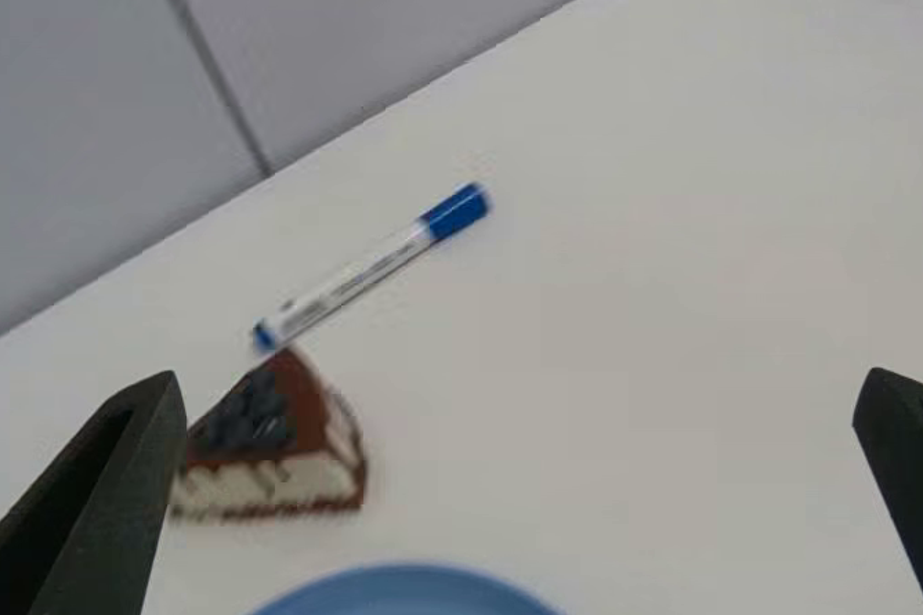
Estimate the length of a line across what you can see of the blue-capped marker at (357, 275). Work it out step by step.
Real size ≈ 14.4 cm
Opposite edges: (256, 342), (483, 194)
Apparent size = √((483 − 256)² + (342 − 194)²) = 271 px
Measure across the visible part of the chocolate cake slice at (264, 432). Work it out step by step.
Real size ≈ 6.7 cm
Opposite edges: (259, 367), (271, 516)
Apparent size = √((271 − 259)² + (516 − 367)²) = 149 px
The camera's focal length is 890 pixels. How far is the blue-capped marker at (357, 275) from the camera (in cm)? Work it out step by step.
Depth = focal length × real size / apparent size = 890 × 14.4 / 271 = 47.3 cm
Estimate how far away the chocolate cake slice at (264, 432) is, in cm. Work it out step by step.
Depth = focal length × real size / apparent size = 890 × 6.7 / 149 = 40.0 cm
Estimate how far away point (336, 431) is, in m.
0.385
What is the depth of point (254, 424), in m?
0.377
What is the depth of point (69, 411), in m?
0.487
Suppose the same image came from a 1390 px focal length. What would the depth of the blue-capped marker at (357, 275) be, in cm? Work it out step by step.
Depth = focal length × real size / apparent size = 1390 × 14.4 / 271 = 73.9 cm
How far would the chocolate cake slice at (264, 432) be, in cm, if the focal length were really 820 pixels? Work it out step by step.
Depth = focal length × real size / apparent size = 820 × 6.7 / 149 = 36.9 cm
